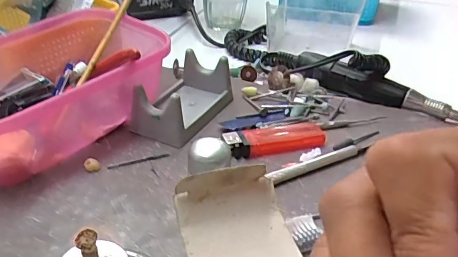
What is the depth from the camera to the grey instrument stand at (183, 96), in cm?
37.1
